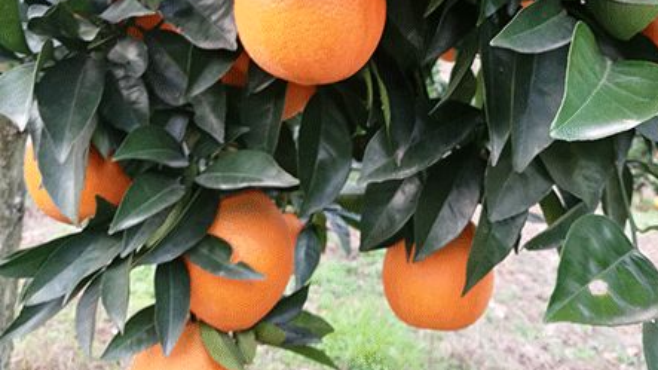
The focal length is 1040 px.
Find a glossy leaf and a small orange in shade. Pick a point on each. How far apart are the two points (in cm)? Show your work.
Glossy leaf: at (605, 278), depth: about 47.1 cm
Small orange in shade: at (311, 6), depth: about 52.5 cm
Difference across the image: about 18.7 cm
Depth difference = 52.5 - 47.1 = 5.4 cm
Total distance = sqrt(difference across the image^2 + depth difference^2) = sqrt(18.7^2 + 5.4^2) = 19.5 cm
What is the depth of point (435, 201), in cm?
65.0
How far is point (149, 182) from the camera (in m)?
0.641
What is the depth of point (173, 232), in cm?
64.4
